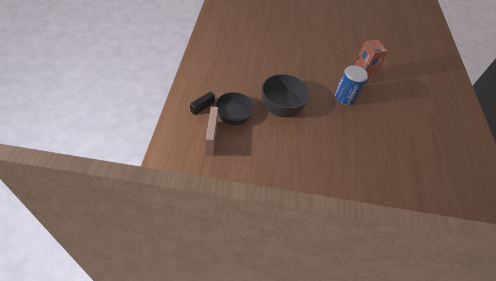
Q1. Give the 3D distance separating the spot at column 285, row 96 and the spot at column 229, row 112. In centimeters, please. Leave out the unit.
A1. 20.1

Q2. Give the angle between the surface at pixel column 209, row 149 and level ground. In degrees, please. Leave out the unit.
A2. 90

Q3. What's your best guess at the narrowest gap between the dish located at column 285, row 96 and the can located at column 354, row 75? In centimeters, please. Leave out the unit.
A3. 10.6

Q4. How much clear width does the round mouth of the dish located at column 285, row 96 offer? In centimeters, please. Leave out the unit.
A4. 14.1

